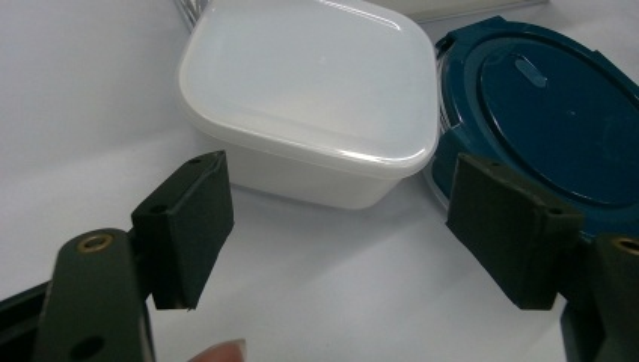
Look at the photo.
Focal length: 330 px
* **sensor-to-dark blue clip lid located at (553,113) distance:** 6.9in
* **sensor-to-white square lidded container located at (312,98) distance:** 5.9in
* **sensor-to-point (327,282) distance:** 6.9in
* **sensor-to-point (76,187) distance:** 6.6in
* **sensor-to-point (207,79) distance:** 5.6in
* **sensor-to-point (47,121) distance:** 7.0in
